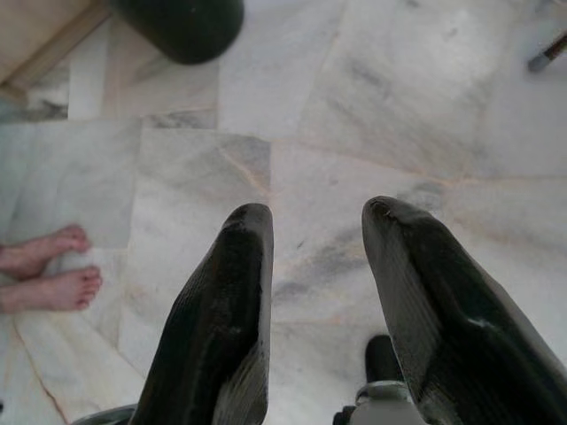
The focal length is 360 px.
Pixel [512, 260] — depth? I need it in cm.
~63.7 centimetres.
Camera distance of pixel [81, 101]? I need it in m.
~0.937 metres.
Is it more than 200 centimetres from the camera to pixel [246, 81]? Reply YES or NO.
NO.
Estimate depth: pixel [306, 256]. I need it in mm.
~707 millimetres.
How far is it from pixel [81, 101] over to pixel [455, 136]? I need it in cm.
~90.7 centimetres.
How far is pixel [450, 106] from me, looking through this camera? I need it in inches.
~27.4 inches.
